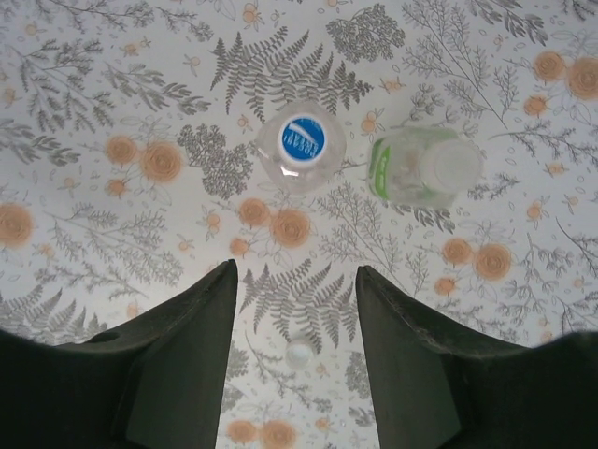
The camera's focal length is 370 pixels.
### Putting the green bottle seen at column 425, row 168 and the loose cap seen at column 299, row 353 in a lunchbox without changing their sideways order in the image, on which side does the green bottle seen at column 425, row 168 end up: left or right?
Right

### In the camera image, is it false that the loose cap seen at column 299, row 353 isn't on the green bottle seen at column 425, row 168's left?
Yes

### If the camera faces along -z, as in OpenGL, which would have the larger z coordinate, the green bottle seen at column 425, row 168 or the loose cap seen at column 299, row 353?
The green bottle

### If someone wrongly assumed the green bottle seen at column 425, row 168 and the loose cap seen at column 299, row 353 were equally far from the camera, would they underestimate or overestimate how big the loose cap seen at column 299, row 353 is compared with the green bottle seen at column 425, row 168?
Underestimate

